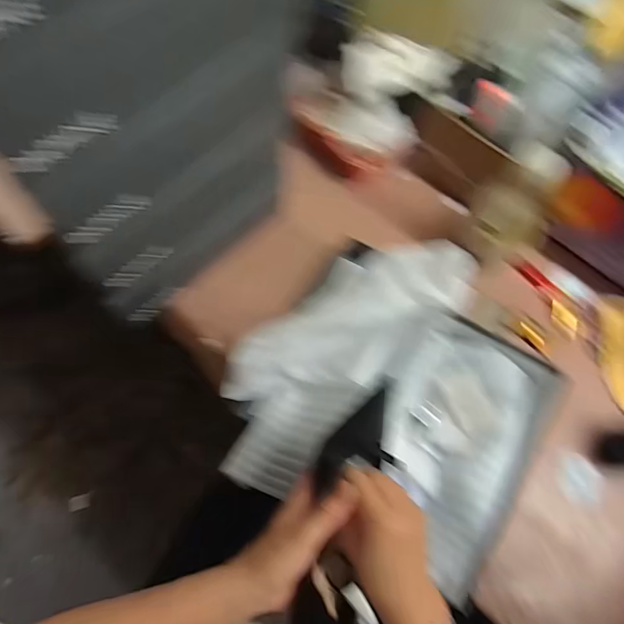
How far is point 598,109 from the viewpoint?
609 millimetres

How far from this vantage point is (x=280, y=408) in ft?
1.76

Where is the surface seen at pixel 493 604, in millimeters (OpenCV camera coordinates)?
(218, 355, 520)

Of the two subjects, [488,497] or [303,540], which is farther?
[488,497]

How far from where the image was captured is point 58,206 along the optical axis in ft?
1.43

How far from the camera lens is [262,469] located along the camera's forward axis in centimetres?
49.8

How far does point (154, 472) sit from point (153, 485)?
37 mm

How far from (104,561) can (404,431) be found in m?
0.98

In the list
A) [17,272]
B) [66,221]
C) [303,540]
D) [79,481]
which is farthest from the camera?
[17,272]

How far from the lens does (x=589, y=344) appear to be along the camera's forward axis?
0.65 metres

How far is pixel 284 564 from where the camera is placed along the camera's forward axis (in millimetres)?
341

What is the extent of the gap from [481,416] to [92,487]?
1.06m

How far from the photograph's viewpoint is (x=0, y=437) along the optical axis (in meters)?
1.14

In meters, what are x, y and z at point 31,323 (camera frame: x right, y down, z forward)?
(-0.821, 0.036, 1.226)

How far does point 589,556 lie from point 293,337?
0.45 metres

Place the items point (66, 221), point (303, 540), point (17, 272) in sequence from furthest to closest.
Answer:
point (17, 272) > point (66, 221) > point (303, 540)

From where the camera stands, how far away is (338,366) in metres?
0.54

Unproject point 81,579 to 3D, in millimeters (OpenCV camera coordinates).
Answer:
(-602, 701, 1043)

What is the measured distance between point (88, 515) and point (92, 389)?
0.34 meters

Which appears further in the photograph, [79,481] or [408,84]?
[79,481]

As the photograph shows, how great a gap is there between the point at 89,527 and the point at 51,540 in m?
0.10

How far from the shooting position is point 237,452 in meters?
0.52
